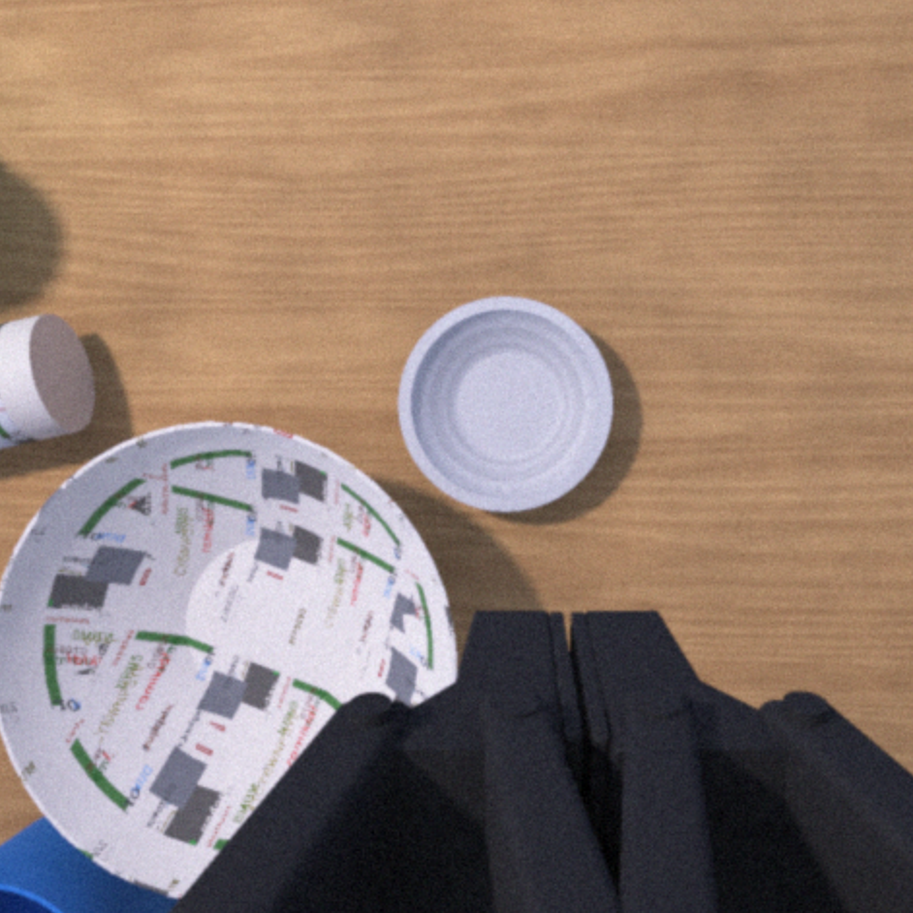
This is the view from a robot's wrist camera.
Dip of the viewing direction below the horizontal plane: 83°
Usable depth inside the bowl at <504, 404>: 0.6 inches
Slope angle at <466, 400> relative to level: 2°
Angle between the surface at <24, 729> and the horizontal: 66°
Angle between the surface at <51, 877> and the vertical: 0°
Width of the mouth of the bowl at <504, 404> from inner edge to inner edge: 2.9 inches
